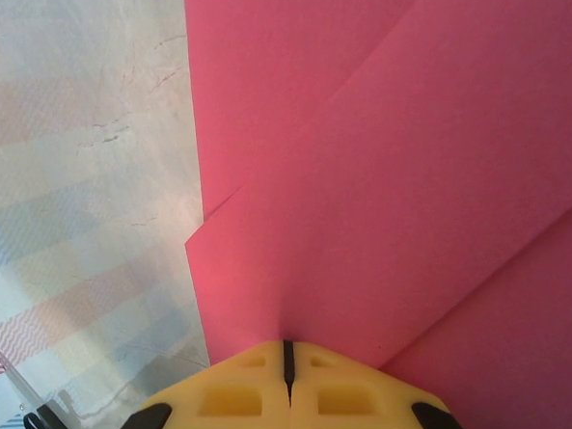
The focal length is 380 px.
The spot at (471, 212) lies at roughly 2 in from the camera.
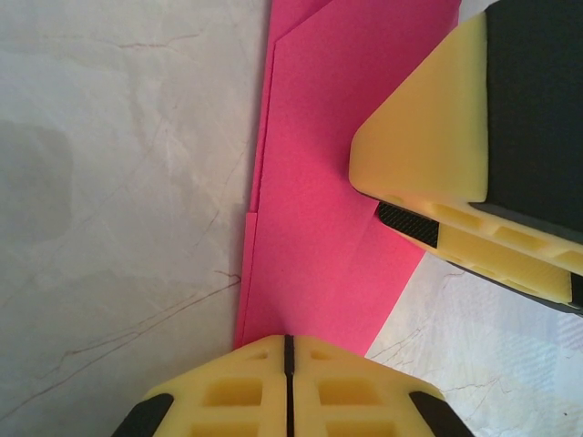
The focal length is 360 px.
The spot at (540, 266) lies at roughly 4 in from the camera.
